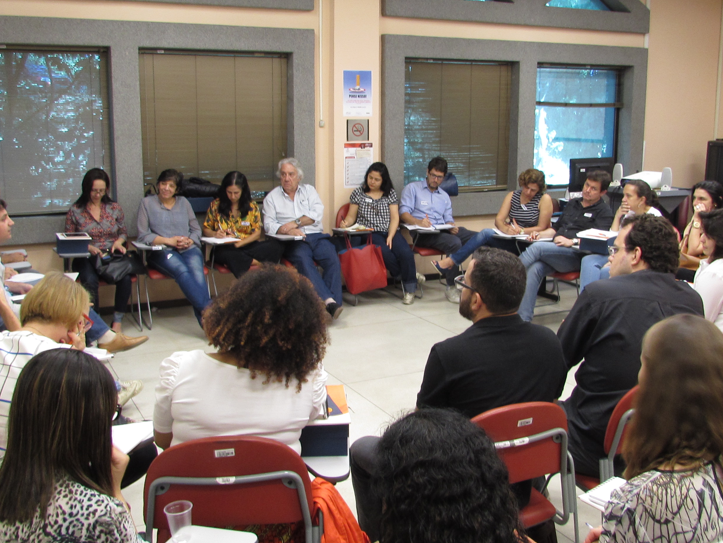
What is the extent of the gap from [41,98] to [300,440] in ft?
15.4

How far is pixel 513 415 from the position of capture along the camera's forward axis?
7.17 ft

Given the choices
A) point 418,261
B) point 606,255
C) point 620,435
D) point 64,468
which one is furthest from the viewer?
point 418,261

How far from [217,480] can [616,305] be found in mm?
1550

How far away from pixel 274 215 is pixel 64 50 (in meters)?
2.06

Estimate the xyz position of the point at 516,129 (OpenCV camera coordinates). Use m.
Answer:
(1.57, -1.44, 7.55)

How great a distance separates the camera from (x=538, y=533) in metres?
2.42

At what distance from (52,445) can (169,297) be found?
5.07 m

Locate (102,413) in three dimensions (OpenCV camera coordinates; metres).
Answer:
(-0.53, 0.29, 1.58)

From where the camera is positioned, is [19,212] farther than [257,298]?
Yes

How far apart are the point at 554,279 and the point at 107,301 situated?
379 centimetres

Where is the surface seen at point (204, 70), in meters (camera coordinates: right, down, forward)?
(-1.32, -1.69, 6.38)

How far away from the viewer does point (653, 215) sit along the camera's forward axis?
123 inches

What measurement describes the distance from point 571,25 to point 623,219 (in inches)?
169

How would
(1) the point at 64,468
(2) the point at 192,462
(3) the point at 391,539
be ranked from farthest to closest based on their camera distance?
1. (2) the point at 192,462
2. (1) the point at 64,468
3. (3) the point at 391,539

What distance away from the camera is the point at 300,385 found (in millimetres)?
2218

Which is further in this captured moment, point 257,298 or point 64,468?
point 257,298

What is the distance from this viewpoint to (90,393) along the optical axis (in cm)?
156

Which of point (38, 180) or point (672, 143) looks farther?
point (672, 143)

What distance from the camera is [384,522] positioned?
1.12 metres

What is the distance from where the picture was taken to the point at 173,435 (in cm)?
225

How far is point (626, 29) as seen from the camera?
310 inches

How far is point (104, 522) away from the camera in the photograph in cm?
150
